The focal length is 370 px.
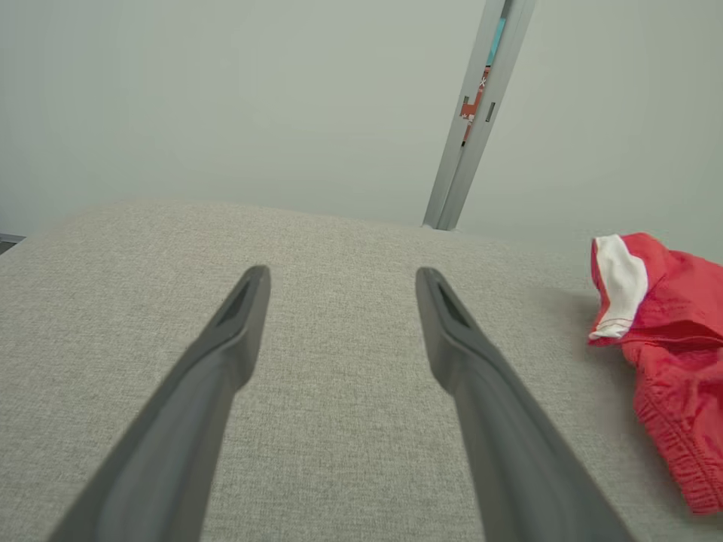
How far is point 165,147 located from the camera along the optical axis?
26.73 inches

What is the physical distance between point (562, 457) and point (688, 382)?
0.763 feet

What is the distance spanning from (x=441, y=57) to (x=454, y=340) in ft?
2.229

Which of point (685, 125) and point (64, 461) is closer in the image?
point (64, 461)

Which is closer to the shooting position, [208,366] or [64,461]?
[208,366]

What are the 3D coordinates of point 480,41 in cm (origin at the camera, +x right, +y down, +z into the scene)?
(20.0, -38.9, 62.0)

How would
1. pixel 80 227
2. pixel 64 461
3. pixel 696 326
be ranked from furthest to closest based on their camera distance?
1. pixel 80 227
2. pixel 696 326
3. pixel 64 461

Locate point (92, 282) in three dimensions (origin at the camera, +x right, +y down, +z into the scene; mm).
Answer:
(-217, 10, 278)

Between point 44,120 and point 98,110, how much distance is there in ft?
0.379

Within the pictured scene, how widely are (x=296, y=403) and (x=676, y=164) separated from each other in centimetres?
90.3

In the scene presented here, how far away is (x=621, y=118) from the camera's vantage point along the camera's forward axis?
2.302 feet

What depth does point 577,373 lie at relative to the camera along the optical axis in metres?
0.287

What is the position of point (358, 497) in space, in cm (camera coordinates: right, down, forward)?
(-0.2, 11.4, 18.8)

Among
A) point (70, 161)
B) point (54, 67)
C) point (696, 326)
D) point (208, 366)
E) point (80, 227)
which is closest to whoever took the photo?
point (208, 366)

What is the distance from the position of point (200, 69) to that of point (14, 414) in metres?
0.618

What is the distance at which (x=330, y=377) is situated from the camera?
24.1 cm

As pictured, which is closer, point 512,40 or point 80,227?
point 80,227

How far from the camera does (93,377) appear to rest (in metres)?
0.210

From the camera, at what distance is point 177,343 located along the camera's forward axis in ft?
0.786

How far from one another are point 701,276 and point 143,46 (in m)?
0.793

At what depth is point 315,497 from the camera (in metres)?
0.183

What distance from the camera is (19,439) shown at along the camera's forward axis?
0.173 meters

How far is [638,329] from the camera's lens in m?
0.264
